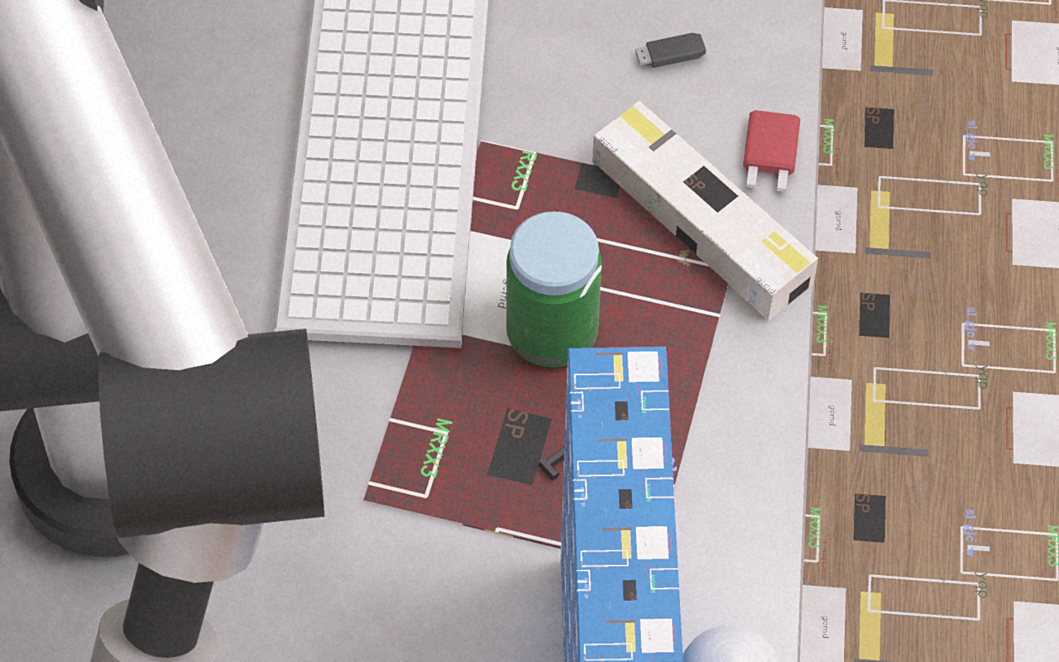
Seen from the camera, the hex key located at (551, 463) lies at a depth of 1.94 metres.
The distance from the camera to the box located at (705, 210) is 2.01 metres.
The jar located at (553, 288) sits 1.89 metres from the camera.
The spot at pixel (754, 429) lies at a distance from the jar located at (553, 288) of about 0.18 metres.
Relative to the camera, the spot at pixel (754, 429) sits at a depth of 1.96 metres.
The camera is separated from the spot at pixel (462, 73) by 2.09 metres.
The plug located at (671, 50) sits 2.11 metres from the camera.
